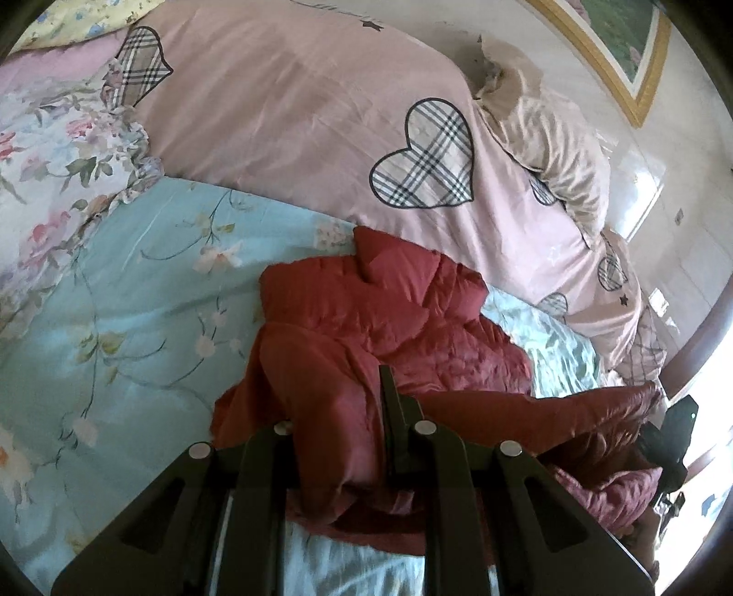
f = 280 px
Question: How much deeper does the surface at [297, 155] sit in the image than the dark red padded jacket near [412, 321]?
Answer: 6.4 cm.

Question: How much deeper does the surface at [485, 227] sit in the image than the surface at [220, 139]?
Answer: 13.6 cm.

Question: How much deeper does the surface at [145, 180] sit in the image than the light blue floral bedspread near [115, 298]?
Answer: 10.6 cm.

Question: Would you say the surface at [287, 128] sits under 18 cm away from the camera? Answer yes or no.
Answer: No.

